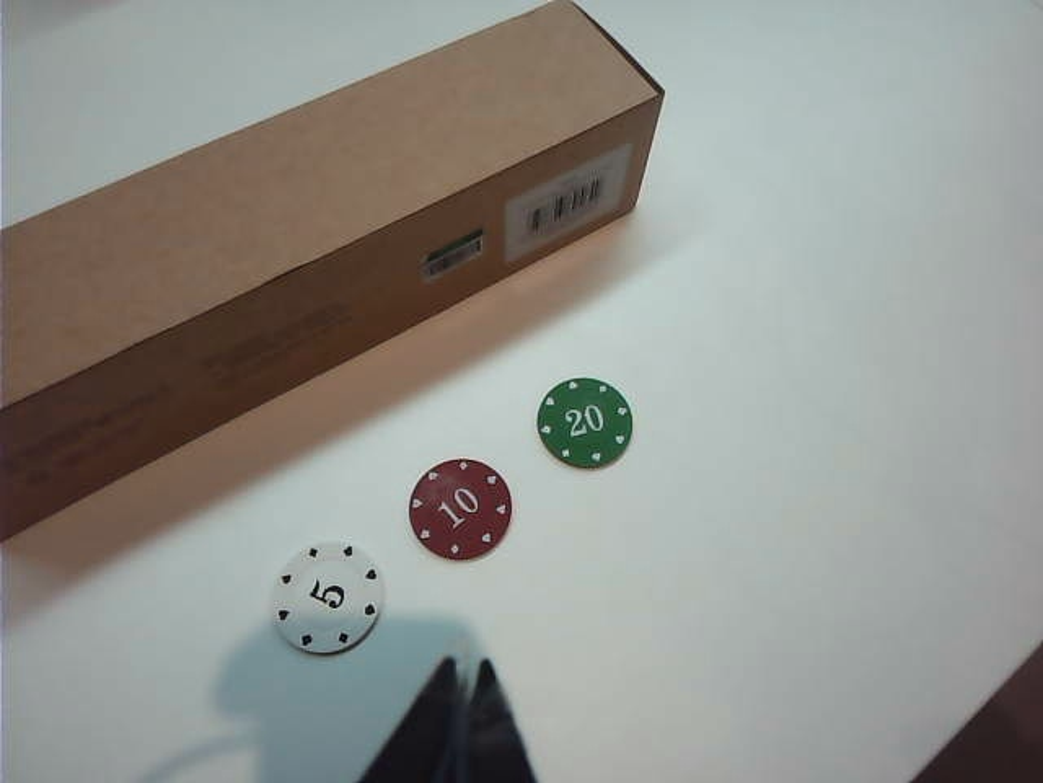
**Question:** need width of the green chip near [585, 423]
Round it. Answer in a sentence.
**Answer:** The estimated width of the green chip near [585, 423] is 4 cm.

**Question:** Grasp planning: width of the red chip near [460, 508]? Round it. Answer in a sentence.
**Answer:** From the image, the width of the red chip near [460, 508] is estimated at 4 cm.

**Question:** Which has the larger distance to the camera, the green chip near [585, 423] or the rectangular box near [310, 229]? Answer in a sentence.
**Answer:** Of the green chip near [585, 423] and the rectangular box near [310, 229], the one with the larger depth is the green chip.

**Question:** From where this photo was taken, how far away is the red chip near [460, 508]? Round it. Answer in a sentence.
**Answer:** Along the camera's viewing axis, the red chip near [460, 508] is 28 cm out.

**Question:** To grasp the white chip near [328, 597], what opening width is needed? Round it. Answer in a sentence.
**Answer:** The estimated width of the white chip near [328, 597] is 4 cm.

